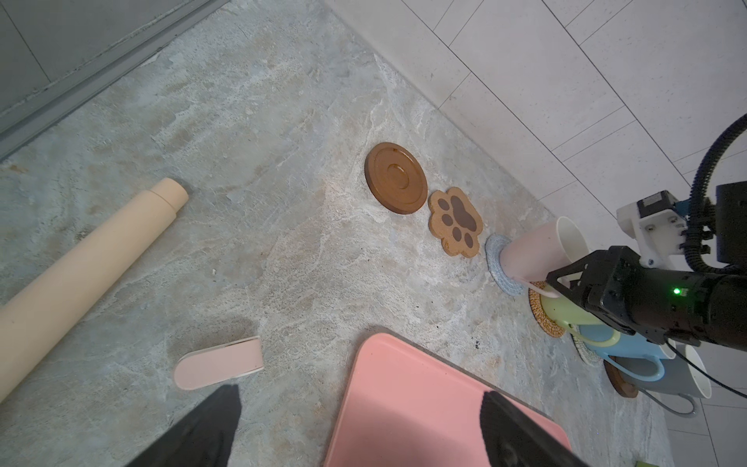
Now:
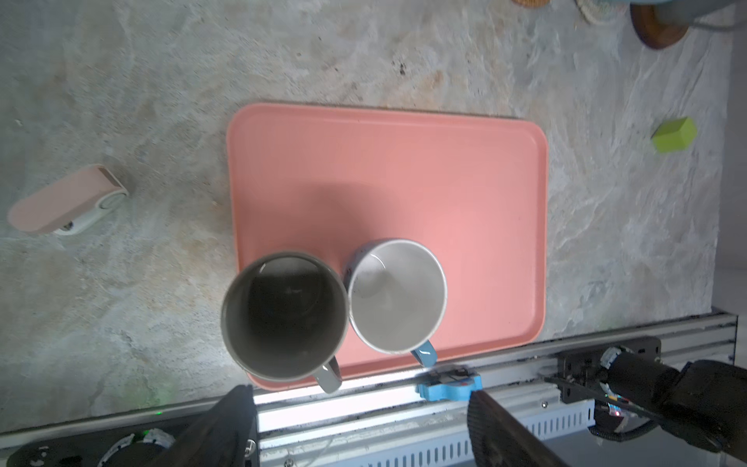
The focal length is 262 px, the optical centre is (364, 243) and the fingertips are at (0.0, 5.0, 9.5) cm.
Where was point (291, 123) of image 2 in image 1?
[401, 356]
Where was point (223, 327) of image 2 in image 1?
out of view
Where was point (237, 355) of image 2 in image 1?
out of view
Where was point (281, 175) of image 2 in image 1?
[380, 399]
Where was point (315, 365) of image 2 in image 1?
out of view
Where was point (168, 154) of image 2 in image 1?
[304, 343]
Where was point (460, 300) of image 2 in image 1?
out of view
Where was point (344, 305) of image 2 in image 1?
out of view
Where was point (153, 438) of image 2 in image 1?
out of view
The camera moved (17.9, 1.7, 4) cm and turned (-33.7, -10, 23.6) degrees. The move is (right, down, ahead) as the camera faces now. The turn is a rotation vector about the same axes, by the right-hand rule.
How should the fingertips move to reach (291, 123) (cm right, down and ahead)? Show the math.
In image 1: (401, 356)
Lens distortion: small
With the camera's turn undone = (401, 356) rotated by (33.7, 10, -23.6) degrees = (457, 166)
Disparity in x = 457 - 291 = 166 px
Pixels from centre = 457 - 364 = 93 px
Depth = (focal length * move right - pixels from centre * move ahead) / disparity = (262 * 17.9 - 93 * 4) / 166 = (4689.8 - 372) / 166 = 4317.8 / 166 = 26.0 cm
Right of the camera ~ -7.2 cm
Down from the camera ~ -11.2 cm
Offset = (right, down, depth) - fingertips = (-7.2, -11.2, 26.0) - (0.0, 5.0, 9.5) = (-7.2, -16.2, 16.5) cm
If I closed now, would that point be between the fingertips? no
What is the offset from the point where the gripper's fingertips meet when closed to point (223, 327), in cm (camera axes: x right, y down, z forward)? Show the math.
In image 1: out of view, so can't triangulate
Estimated depth ~ 15.9 cm
Right of the camera ~ -8.5 cm
Down from the camera ~ 4.7 cm
Offset = (right, down, depth) - fingertips = (-8.5, 4.7, 15.9) - (0.0, 5.0, 9.5) = (-8.5, -0.3, 6.4) cm
If I closed now, would that point be between the fingertips? no
